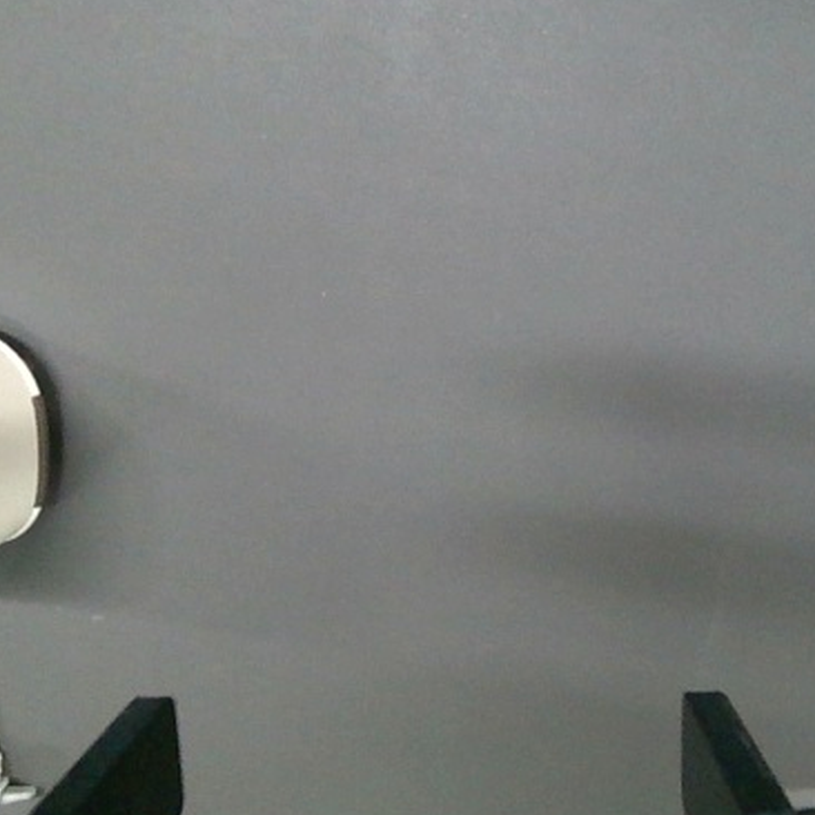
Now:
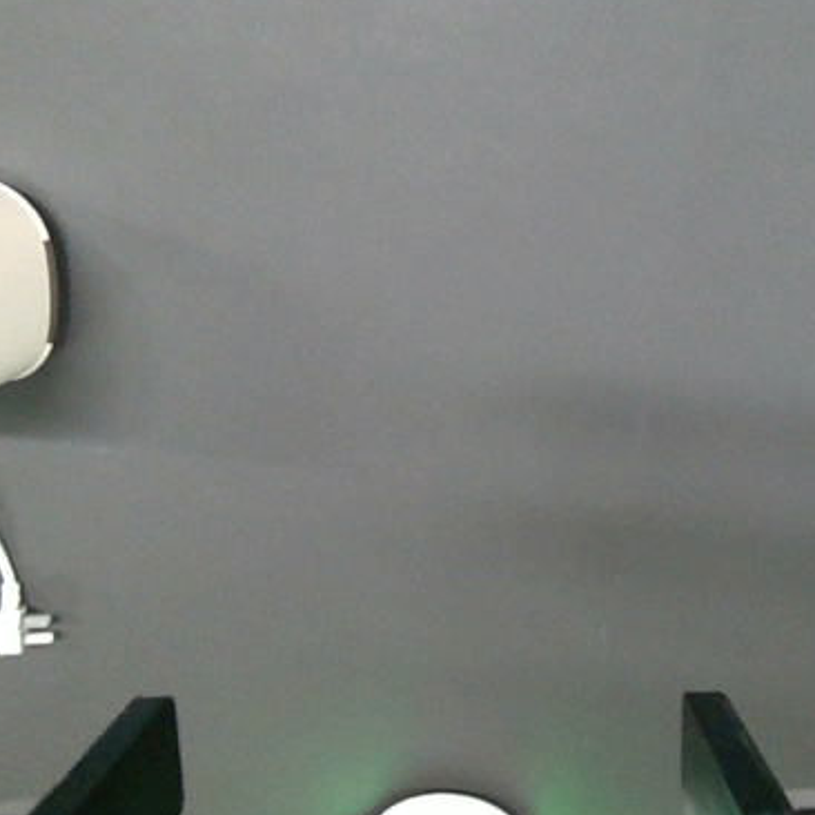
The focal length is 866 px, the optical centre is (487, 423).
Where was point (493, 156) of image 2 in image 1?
[551, 317]
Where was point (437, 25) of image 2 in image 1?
[490, 167]
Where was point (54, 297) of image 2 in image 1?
[44, 455]
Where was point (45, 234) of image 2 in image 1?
[34, 389]
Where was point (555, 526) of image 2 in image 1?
[608, 728]
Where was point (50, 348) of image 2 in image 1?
[38, 511]
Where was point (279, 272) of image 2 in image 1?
[299, 436]
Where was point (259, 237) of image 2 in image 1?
[277, 396]
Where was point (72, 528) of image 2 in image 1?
[60, 699]
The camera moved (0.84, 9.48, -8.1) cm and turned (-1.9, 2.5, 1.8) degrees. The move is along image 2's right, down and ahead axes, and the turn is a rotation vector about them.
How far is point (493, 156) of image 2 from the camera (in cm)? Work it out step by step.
Same point in image 1: (551, 317)
Lens distortion: small
With the camera's turn undone = (551, 317) rotated by (1.9, -2.5, -1.8) degrees = (509, 287)
Shift in y = 287 - 156 = 131 px
Pixels from centre = 287 - 423 = -136 px
Depth = (focal length · move down - pixels from centre · move ahead) / shift = (866 · 9.48 - (-136) · (-8.1)) / 131 = (8209.68 - 1101.6) / 131 = 7108.08 / 131 = 54.3 cm
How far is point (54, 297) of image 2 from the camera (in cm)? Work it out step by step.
Same point in image 1: (44, 455)
Lens distortion: small
With the camera's turn undone = (44, 455) rotated by (1.9, -2.5, -1.8) degrees = (-4, 442)
Shift in y = 442 - 297 = 145 px
Pixels from centre = 442 - 423 = 19 px
Depth = (focal length · move down - pixels from centre · move ahead) / shift = (866 · 9.48 - 19 · (-8.1)) / 145 = (8209.68 - (-153.9)) / 145 = 8363.58 / 145 = 57.7 cm
